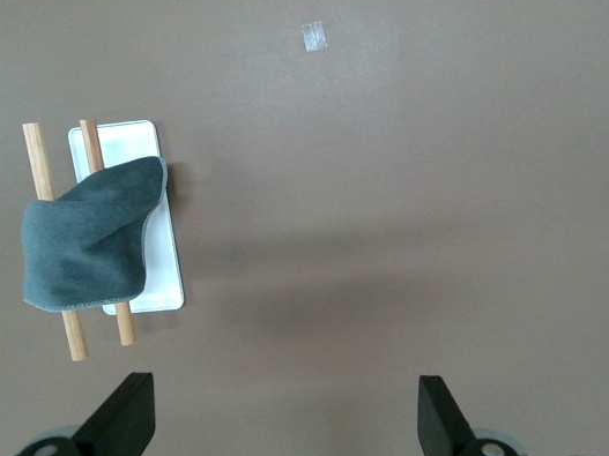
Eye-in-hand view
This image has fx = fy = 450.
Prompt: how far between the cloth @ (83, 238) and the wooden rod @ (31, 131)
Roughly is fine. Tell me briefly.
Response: About 11 cm, straight-line.

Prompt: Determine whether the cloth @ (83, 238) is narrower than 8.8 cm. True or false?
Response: False.

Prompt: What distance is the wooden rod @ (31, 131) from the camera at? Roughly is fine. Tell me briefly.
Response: Close to 42 cm.

